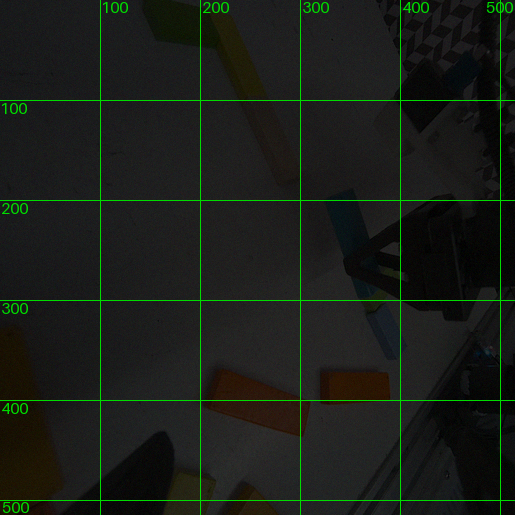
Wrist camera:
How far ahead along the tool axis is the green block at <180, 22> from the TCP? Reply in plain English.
To be level with the green block at <180, 22>, the gripper must still advance 283mm.
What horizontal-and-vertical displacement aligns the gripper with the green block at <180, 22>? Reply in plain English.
Pointing the fingers straight at the green block at <180, 22> calls for a shift of 114mm to the left and 164mm up.
